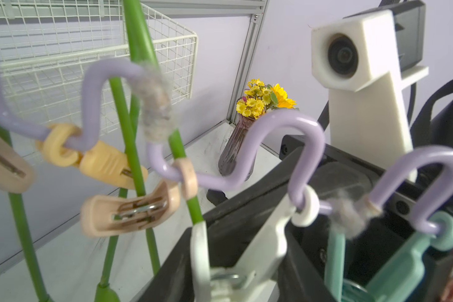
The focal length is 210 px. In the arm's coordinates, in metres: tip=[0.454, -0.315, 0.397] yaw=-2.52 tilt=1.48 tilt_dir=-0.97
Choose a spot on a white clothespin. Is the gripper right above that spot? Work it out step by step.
White clothespin: at (269, 243)
Spot straight below the gripper: (239, 239)
Gap right in the picture ≈ 0.007 m
Gap up in the picture ≈ -0.010 m
Picture right, in the arm's axes = (cos(yaw), sin(yaw)) = (cos(-2.52), sin(-2.52)) = (-0.813, -0.582)
Picture up, in the arm's axes = (-sin(yaw), cos(yaw)) = (0.582, -0.813)
Move = gap right · picture right + gap up · picture up = 0.007 · (-0.813, -0.582) + (-0.010) · (0.582, -0.813) = (-0.012, 0.004) m
New position = tip + move = (0.454, -0.315) + (-0.012, 0.004) = (0.442, -0.311) m
Length of the move = √((-0.012)² + 0.004²) = 0.013 m
Lined up (within 0.02 m)? 0.013 < 0.02, so yes
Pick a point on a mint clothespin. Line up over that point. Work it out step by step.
Mint clothespin: at (399, 266)
Spot straight below the gripper: (239, 239)
Gap right in the picture ≈ 0.069 m
Gap up in the picture ≈ -0.009 m
Picture right, in the arm's axes = (cos(yaw), sin(yaw)) = (cos(-2.52), sin(-2.52)) = (-0.813, -0.582)
Picture up, in the arm's axes = (-sin(yaw), cos(yaw)) = (0.582, -0.813)
Move = gap right · picture right + gap up · picture up = 0.069 · (-0.813, -0.582) + (-0.009) · (0.582, -0.813) = (-0.061, -0.033) m
New position = tip + move = (0.454, -0.315) + (-0.061, -0.033) = (0.393, -0.348) m
Length of the move = √((-0.061)² + (-0.033)²) = 0.069 m
Already lined up (within 0.02 m)? 0.069 ≥ 0.02, so no
